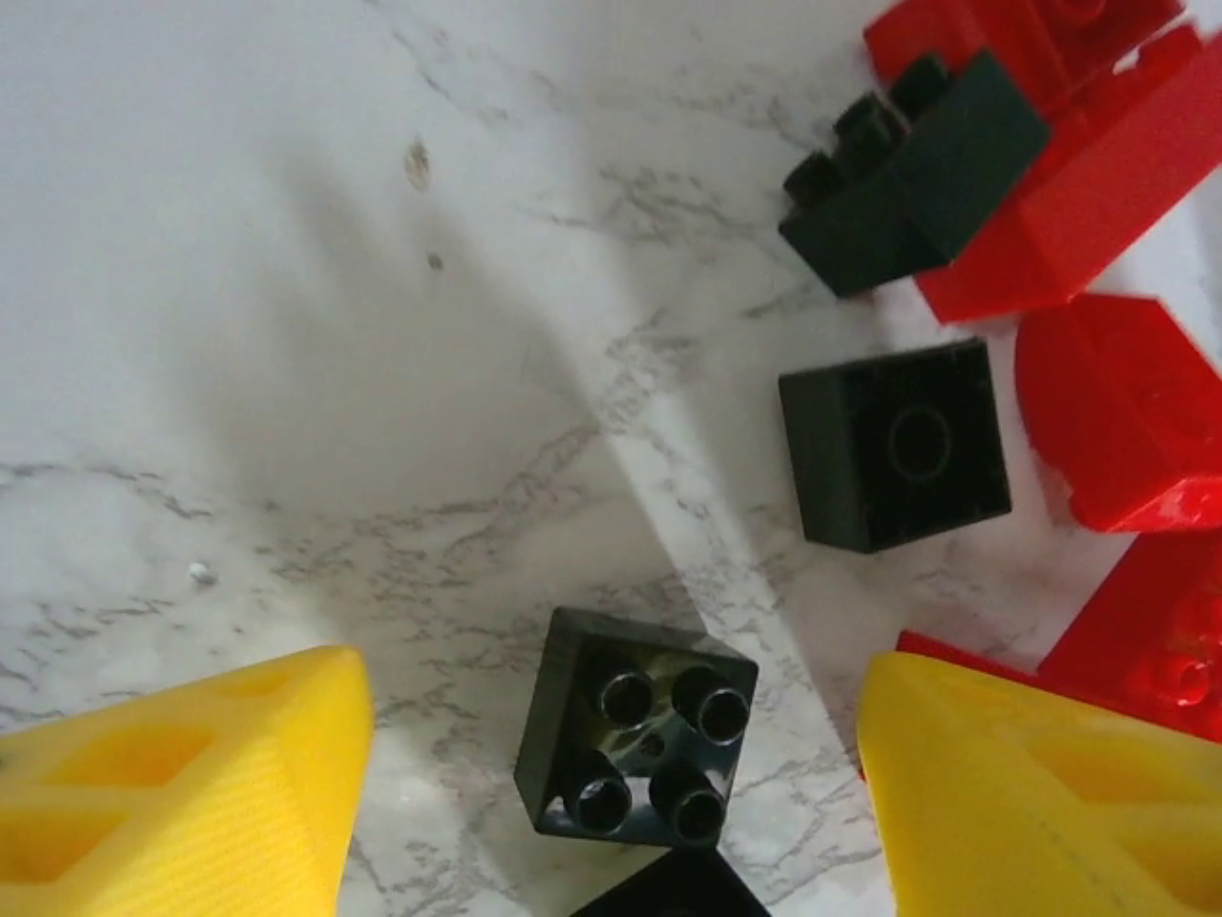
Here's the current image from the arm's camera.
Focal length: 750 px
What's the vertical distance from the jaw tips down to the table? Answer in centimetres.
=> 3.8 cm.
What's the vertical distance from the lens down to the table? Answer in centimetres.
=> 12.8 cm.
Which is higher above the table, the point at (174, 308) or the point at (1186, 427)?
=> The point at (1186, 427).
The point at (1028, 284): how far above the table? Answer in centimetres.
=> 2.5 cm.
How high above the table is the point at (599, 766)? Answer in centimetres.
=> 2.1 cm.
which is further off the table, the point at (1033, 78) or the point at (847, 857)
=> The point at (1033, 78).
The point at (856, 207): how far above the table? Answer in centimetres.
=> 2.2 cm.
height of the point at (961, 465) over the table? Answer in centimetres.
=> 2.1 cm.
